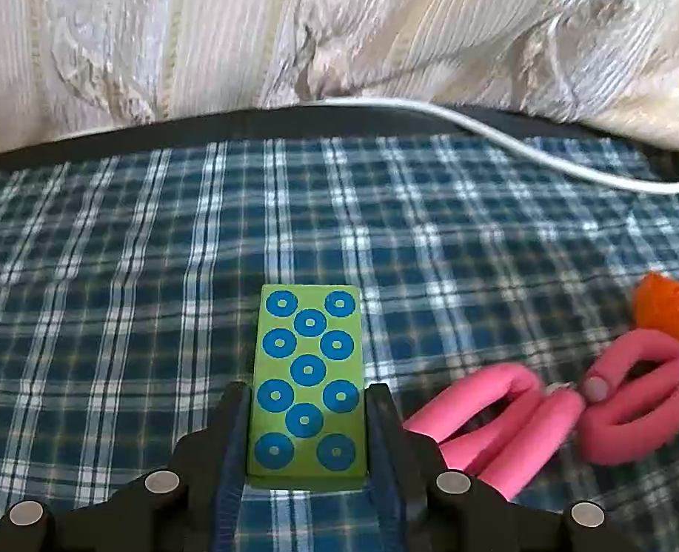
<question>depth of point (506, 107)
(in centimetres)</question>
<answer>31.6 cm.</answer>
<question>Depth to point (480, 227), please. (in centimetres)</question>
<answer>24.7 cm.</answer>
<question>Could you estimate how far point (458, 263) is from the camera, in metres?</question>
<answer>0.227 m.</answer>
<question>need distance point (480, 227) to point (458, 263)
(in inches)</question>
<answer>1.3 in.</answer>
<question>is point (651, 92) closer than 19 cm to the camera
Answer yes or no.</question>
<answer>No.</answer>
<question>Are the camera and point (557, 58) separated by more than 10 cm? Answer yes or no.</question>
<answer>Yes.</answer>
